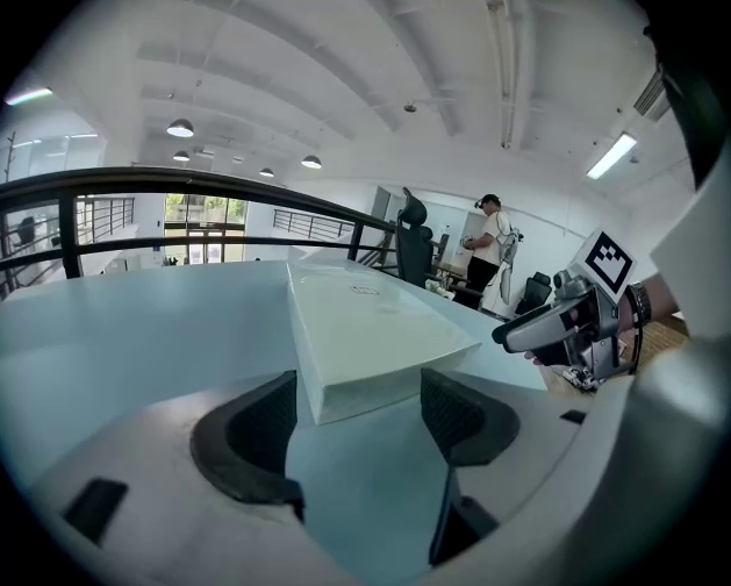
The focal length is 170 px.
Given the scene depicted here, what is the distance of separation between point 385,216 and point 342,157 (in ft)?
8.037

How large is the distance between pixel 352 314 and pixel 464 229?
584.6 cm

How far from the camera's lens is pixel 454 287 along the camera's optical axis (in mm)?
1144

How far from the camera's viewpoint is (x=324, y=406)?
0.126 metres

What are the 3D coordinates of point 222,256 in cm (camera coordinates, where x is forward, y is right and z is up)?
(636.0, -635.4, 157.6)

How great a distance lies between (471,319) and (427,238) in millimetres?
1422

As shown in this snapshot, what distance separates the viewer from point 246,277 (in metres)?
0.386

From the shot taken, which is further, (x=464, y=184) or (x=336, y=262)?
(x=464, y=184)

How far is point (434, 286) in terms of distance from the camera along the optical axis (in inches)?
58.29

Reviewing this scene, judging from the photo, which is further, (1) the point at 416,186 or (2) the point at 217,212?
(2) the point at 217,212

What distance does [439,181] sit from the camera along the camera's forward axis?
132.38 inches

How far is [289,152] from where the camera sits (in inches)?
192.12

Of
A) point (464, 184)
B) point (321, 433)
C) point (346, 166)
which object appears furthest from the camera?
point (346, 166)

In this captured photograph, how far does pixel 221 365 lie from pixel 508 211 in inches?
173.65

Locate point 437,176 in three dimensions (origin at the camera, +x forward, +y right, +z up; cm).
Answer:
(336.4, 166.4, 265.9)

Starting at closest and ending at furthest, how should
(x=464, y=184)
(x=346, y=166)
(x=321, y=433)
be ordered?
1. (x=321, y=433)
2. (x=464, y=184)
3. (x=346, y=166)

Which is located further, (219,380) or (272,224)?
(272,224)

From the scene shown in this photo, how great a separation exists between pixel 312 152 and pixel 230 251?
17.873ft

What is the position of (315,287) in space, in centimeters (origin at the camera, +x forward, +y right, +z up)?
(23.4, -6.8, 0.7)

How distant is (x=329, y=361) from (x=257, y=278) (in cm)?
36.3

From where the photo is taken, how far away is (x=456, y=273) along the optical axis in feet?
5.953

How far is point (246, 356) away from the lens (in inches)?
7.29

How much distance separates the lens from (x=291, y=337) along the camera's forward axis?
0.244 m
